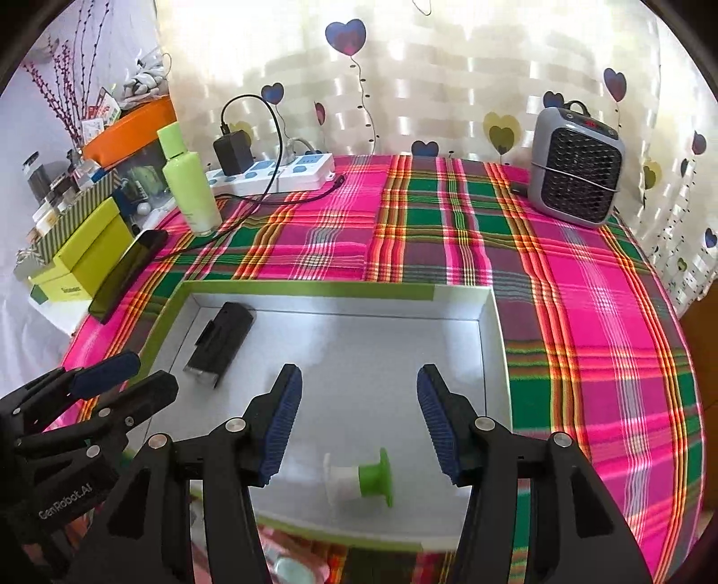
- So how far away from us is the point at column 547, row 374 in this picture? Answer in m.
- The camera is 0.150 m from the point at column 547, row 374.
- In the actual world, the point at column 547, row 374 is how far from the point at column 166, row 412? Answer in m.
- Roughly 0.279 m in a straight line.
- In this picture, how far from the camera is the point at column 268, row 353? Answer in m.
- Maybe 0.189 m.
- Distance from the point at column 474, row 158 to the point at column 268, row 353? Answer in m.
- About 0.440 m, straight-line.
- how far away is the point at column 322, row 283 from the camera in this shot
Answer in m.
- Maybe 0.182 m.
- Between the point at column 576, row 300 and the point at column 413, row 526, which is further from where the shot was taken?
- The point at column 576, row 300 is the more distant one.
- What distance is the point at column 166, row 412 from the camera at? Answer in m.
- About 0.164 m.
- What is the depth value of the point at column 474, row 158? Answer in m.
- The depth is 0.398 m.
